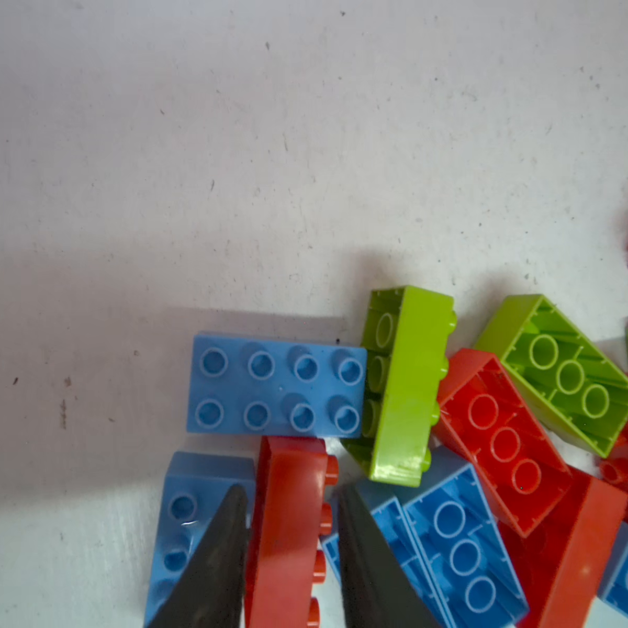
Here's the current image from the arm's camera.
Which direction, right or left as seen by the camera, moves the blue lego near <200, 480> horizontally farther from the lime green lego near <583, 395>? Return JSON.
Answer: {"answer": "left"}
Counting the blue brick near <266, 387> and the lime green lego near <583, 395>, how many lie further left in the image than the lime green lego near <583, 395>: none or one? Return JSON.
Answer: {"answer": "one"}
In the picture, is moving to the blue lego near <200, 480> from the centre a move towards or away from the left edge? Return JSON.
Answer: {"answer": "towards"}
